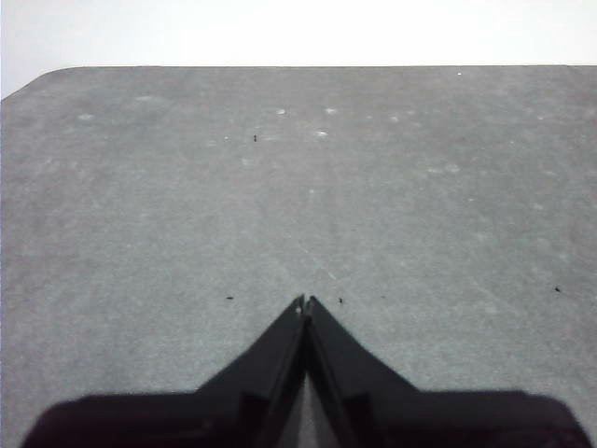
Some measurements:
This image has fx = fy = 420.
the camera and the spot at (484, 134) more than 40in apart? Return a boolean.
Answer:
False
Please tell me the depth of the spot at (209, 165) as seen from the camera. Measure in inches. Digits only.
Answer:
16.9
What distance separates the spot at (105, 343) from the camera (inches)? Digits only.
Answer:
9.9
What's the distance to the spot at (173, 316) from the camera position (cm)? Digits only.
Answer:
26.8
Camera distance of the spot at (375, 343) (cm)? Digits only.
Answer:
25.2
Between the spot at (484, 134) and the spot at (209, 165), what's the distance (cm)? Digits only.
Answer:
31.5
